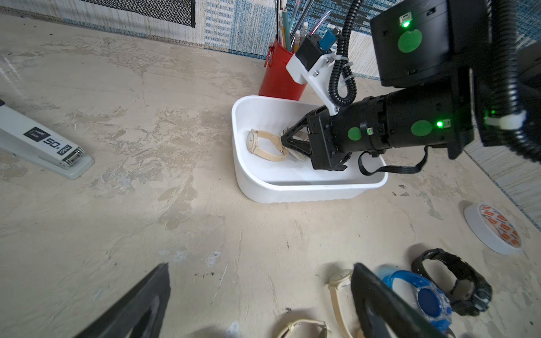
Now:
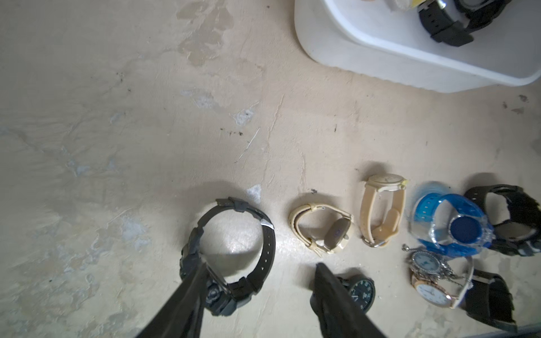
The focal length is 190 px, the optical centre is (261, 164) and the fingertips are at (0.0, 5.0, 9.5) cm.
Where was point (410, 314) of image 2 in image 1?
out of view
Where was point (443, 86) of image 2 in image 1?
[345, 195]
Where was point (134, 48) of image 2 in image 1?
[123, 229]
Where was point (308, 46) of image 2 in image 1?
[250, 195]
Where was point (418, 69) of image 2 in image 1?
[320, 193]
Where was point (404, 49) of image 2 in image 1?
[302, 187]
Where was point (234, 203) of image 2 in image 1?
out of view
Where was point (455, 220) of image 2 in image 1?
[418, 297]
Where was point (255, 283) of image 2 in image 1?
out of view
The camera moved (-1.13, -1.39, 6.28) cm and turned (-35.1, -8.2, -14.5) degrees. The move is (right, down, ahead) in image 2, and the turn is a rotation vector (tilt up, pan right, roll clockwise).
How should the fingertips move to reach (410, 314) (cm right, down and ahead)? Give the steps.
In image 1: out of view, so can't triangulate
Depth ~ 22.7 cm
Right of the camera ~ 18.0 cm
Down from the camera ~ 16.9 cm
From the fingertips = (right, down, depth) - fingertips = (18.0, 16.9, 22.7) - (0.0, 5.0, 9.5) = (18.0, 11.9, 13.2) cm
Would the fingertips close on that exact spot? no
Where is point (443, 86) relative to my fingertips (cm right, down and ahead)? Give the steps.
In image 1: (345, 195)
Lens distortion: small
With the camera's turn undone = (345, 195) rotated by (35.1, 8.2, 14.5) degrees = (391, 100)
Shift in x = 391 - 443 = -52 px
Pixels from centre = 391 - 261 = 130 px
Depth = (focal length * move right - pixels from centre * move ahead) / shift = (190 * (-1.13) - 130 * 6.28) / (-52) = (-214.7 - 816.4) / (-52) = -1031.1 / (-52) = 19.8 cm
Right of the camera ~ 19.1 cm
Down from the camera ~ -7.6 cm
From the fingertips = (right, down, depth) - fingertips = (19.1, -7.6, 19.8) - (0.0, 5.0, 9.5) = (19.1, -12.6, 10.3) cm
Would the fingertips close on that exact spot? no
